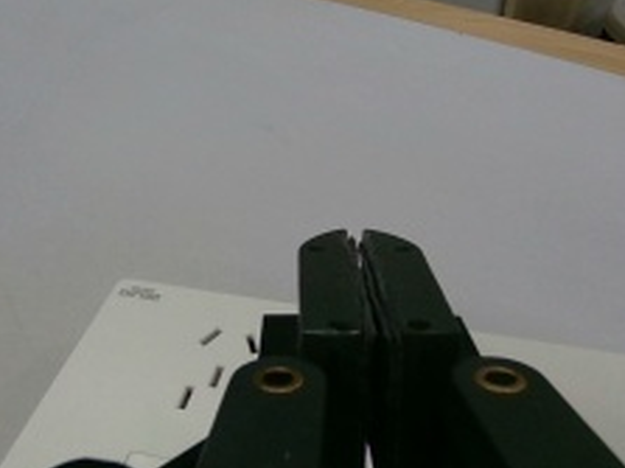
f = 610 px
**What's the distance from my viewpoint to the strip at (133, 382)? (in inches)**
7.1 inches

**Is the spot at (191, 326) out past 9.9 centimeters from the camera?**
Yes

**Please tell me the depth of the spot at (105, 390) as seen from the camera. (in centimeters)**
17.8 centimeters

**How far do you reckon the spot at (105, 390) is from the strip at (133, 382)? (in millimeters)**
8 millimeters

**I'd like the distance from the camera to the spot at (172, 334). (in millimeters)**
194 millimeters

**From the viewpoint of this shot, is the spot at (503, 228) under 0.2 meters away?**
No

